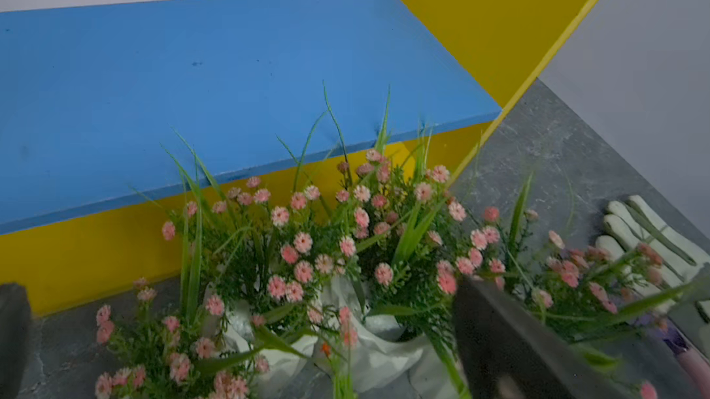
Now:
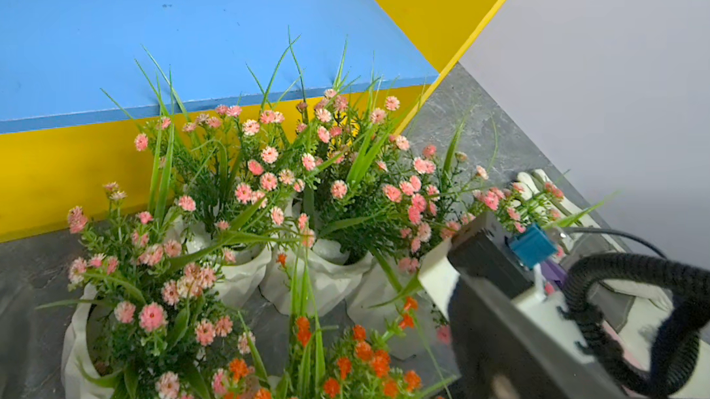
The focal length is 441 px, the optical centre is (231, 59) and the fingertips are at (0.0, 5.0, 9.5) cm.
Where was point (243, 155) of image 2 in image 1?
[276, 240]
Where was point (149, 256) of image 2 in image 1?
[176, 371]
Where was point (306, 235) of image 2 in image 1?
[349, 332]
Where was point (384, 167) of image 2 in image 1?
[437, 239]
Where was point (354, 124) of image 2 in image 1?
[399, 194]
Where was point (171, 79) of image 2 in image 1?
[198, 154]
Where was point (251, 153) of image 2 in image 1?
[284, 237]
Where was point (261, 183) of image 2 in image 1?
[296, 274]
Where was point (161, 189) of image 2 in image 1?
[192, 278]
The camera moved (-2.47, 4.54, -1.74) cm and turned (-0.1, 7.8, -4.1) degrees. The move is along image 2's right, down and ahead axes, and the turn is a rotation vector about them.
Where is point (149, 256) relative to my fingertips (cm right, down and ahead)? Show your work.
In image 1: (176, 371)
Lens distortion: small
Without the rotation = (176, 371) rotated by (0.1, -7.8, 4.1) degrees = (91, 372)
Parallax in y = 372 − 256 = 116 px
Pixels from centre = 372 − 59 = 313 px
Depth = (focal length × move down − pixels from centre × move ahead) ÷ parallax = (441 × 4.54 − 313 × (-1.74)) ÷ 116 = (2002.14 − (-544.62)) ÷ 116 = 2546.76 ÷ 116 = 22.0 cm
Right of the camera ≈ -4.1 cm
Down from the camera ≈ 9.2 cm
Offset = (right, down, depth) − fingertips = (-4.1, 9.2, 22.0) − (0.0, 5.0, 9.5) = (-4.1, 4.2, 12.5) cm
If I closed now, would that point be between the fingertips? no
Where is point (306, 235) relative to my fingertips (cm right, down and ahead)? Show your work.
In image 1: (349, 332)
Lens distortion: small
Without the rotation = (349, 332) rotated by (0.1, -7.8, 4.1) degrees = (267, 330)
Parallax in y = 330 − 235 = 95 px
Pixels from centre = 330 − 59 = 271 px
Depth = (focal length × move down − pixels from centre × move ahead) ÷ parallax = (441 × 4.54 − 271 × (-1.74)) ÷ 95 = (2002.14 − (-471.54)) ÷ 95 = 2473.68 ÷ 95 = 26.0 cm
Right of the camera ≈ 4.4 cm
Down from the camera ≈ 9.7 cm
Offset = (right, down, depth) − fingertips = (4.4, 9.7, 26.0) − (0.0, 5.0, 9.5) = (4.4, 4.7, 16.5) cm
If I closed now, would that point be between the fingertips? no
